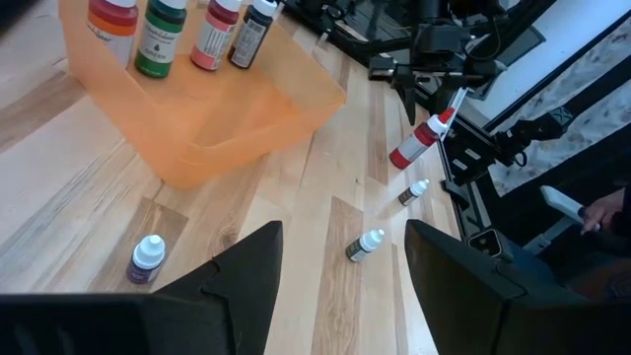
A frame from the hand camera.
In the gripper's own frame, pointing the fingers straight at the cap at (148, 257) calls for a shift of 11.7 centimetres to the left and 5.8 centimetres down.
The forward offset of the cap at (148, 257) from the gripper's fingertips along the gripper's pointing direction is 7.4 centimetres.
